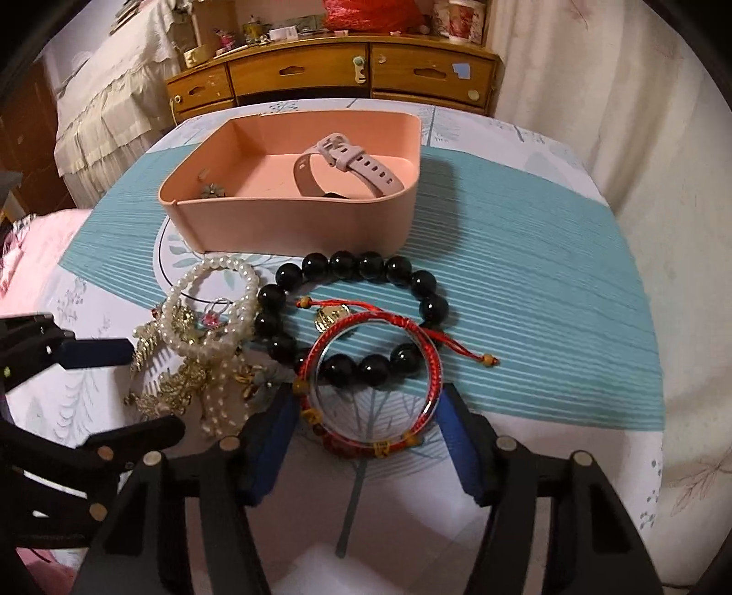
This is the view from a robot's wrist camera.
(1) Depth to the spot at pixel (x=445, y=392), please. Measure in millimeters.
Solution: about 105 millimeters
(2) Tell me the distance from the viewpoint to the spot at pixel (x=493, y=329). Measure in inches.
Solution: about 5.6 inches
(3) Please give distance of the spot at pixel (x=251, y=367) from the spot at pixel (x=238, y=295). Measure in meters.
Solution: about 0.048 meters
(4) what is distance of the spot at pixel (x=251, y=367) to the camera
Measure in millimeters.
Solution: about 131 millimeters
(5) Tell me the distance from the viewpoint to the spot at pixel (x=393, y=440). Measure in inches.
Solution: about 4.4 inches
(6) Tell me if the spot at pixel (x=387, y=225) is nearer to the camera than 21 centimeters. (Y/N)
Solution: Y
